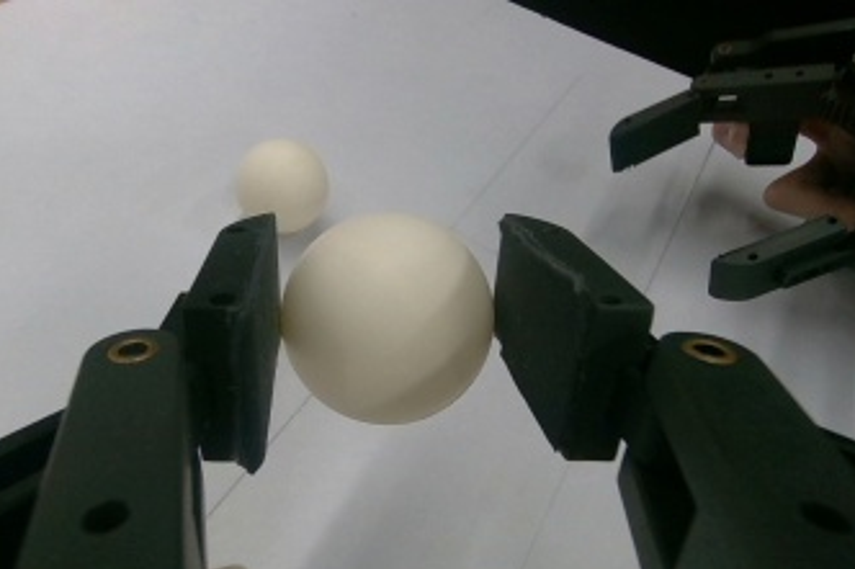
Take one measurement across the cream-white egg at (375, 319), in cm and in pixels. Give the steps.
Physical size ≈ 4.0 cm
Edges: (284, 319), (493, 319)
Size in the image = 493 - 284 = 209 px
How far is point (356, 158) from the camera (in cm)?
29.1
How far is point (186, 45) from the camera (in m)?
0.333
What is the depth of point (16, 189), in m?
0.248
